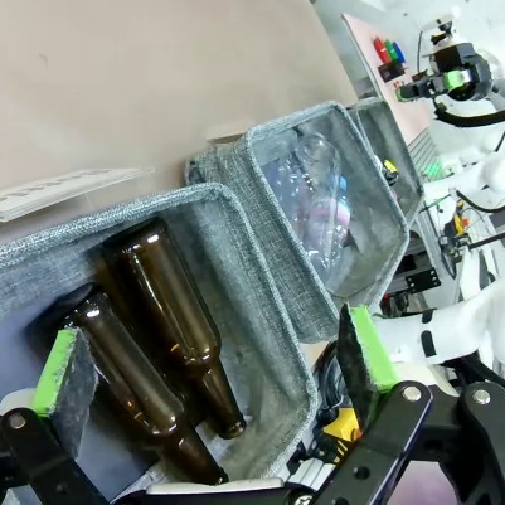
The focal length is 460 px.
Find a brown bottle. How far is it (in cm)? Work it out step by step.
Pixel: (145, 262)
Edges: (160, 343), (211, 317)
Apparent size = sqrt((211 - 160)**2 + (343 - 317)**2) = 57 px
Real size ~ 4.4 cm
Distance = focal length * real size / apparent size = 460 * 4.4 / 57 = 35.5 cm
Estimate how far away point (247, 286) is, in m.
0.377
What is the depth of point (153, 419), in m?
0.291
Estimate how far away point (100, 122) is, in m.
0.398
